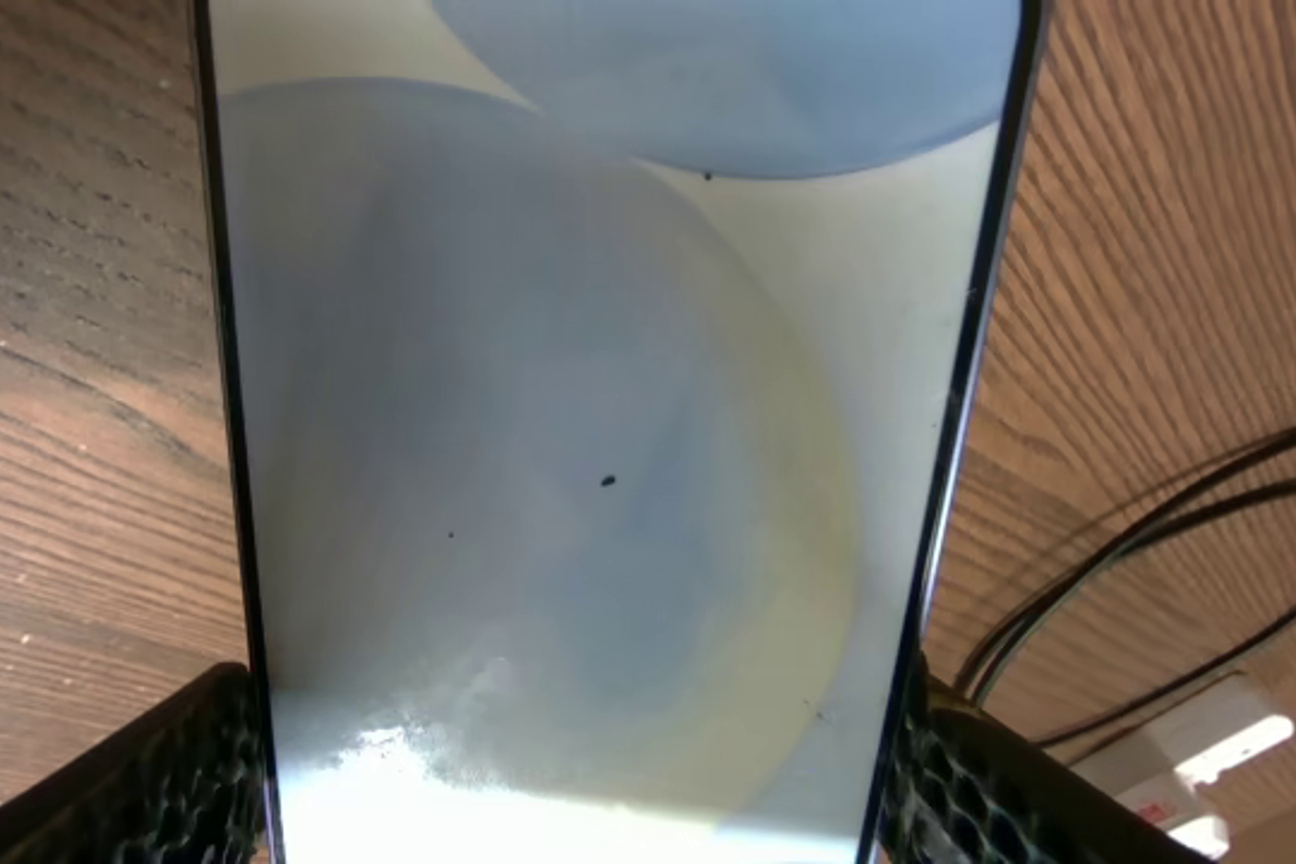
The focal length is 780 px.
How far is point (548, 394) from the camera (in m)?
0.08
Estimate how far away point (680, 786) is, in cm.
9.1
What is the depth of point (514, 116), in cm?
7.1
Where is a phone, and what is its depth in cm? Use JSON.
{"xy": [610, 224], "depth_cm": 7.4}
